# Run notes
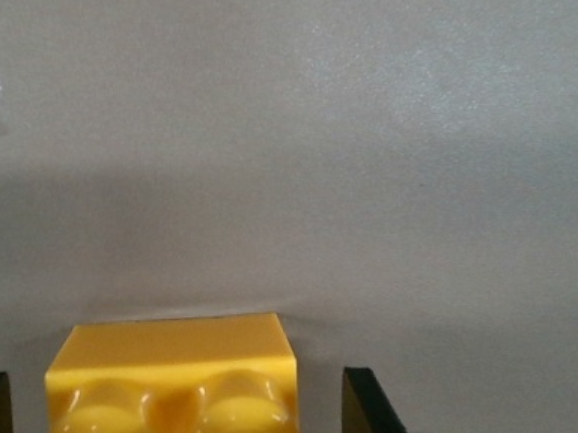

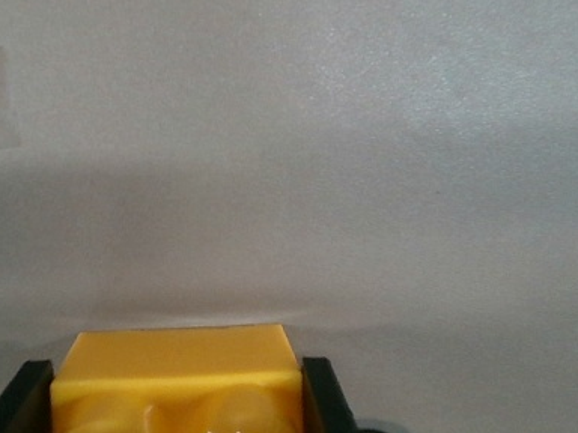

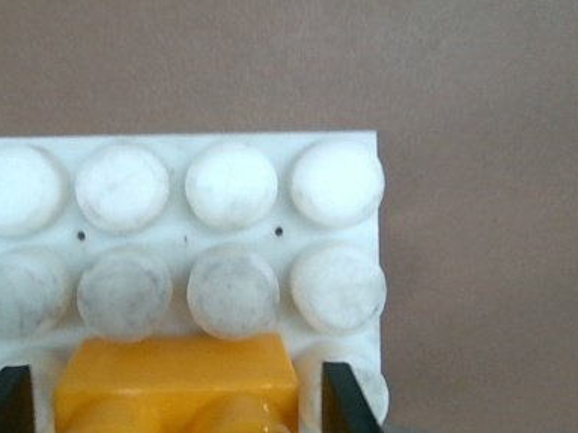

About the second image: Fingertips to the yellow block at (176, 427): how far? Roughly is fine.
The separation between the fingertips and the yellow block at (176, 427) measures 2 centimetres.
